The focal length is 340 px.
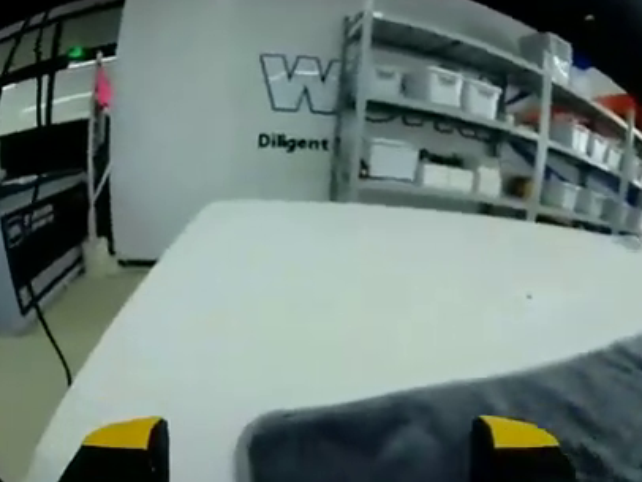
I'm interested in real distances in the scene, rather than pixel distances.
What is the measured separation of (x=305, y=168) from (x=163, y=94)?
1222 mm

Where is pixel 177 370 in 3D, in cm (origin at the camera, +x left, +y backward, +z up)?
(9.9, -20.3, -8.7)

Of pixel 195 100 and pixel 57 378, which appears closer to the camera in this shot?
pixel 57 378

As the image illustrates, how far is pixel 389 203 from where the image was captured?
8.613 ft

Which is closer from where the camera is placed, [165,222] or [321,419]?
[321,419]

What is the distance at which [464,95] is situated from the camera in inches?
76.29

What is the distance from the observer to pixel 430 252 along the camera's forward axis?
532 millimetres

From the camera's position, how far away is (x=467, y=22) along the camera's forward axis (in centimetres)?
233.6

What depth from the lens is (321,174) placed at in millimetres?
2531

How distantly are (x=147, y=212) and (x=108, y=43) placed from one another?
181.6cm

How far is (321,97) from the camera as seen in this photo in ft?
7.765

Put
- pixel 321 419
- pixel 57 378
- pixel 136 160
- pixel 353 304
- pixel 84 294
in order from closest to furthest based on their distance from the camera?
pixel 321 419 < pixel 353 304 < pixel 57 378 < pixel 84 294 < pixel 136 160

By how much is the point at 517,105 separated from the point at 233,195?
2701mm

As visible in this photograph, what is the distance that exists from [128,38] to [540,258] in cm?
273.2

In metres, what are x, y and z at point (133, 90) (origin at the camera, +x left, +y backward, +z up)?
(1.349, -2.004, 1.136)

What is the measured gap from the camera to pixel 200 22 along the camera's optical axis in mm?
1984

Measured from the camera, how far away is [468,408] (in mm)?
183

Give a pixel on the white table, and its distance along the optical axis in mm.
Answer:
(326,293), 350 mm
